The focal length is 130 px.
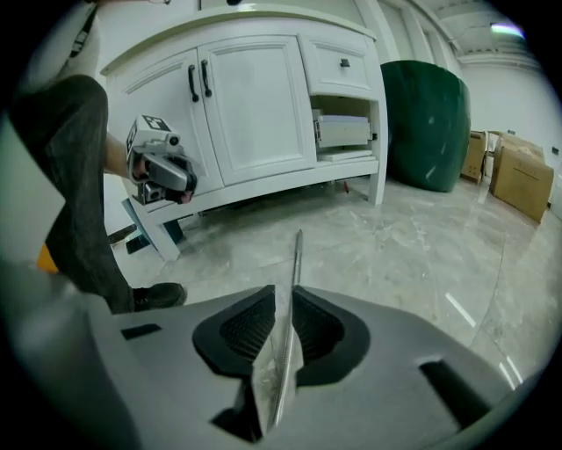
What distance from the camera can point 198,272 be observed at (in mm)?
369

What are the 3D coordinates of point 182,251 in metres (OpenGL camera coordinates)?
(-0.425, -0.126, -0.482)

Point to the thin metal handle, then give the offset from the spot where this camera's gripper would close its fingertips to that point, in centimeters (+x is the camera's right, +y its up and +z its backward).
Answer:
(298, 256), offset (5.0, -4.0, -24.9)

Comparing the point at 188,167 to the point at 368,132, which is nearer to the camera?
the point at 188,167

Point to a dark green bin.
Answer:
(426, 122)

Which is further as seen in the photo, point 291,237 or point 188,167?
point 291,237

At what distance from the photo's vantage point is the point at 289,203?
711 mm

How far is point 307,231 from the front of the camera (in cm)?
46.5

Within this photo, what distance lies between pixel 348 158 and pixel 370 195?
0.237m

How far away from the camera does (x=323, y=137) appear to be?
388mm

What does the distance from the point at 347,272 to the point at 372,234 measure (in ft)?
0.603

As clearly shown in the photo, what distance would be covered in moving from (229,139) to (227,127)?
0.034 meters

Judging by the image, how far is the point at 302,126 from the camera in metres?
0.338

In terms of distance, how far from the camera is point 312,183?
430mm

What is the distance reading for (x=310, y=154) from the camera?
0.381 meters

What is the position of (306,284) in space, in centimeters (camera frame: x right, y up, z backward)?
(5.5, -14.3, -28.7)

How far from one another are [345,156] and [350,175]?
0.074 m

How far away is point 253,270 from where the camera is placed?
35.2 centimetres
